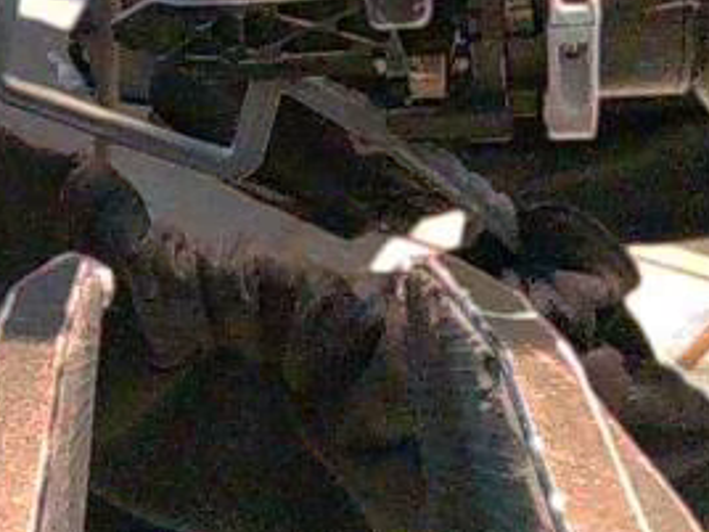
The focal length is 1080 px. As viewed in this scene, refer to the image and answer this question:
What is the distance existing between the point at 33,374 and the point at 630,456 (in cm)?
4.4

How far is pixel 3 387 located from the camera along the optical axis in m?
0.080

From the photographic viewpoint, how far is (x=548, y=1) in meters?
0.237

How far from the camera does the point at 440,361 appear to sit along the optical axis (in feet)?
0.319

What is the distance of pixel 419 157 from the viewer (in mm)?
283

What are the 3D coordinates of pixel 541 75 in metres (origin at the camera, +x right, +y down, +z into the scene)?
(0.042, -0.044, 0.250)

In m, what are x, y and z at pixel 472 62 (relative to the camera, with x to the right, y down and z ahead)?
(0.026, -0.047, 0.248)

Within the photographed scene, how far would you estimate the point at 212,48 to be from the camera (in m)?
0.259

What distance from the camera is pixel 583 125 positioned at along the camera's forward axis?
24.9 centimetres

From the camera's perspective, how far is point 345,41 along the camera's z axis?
0.253 meters

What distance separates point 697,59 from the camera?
247 mm

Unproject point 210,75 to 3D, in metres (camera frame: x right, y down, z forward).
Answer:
(-0.036, -0.047, 0.261)

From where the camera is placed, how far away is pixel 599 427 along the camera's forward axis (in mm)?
83
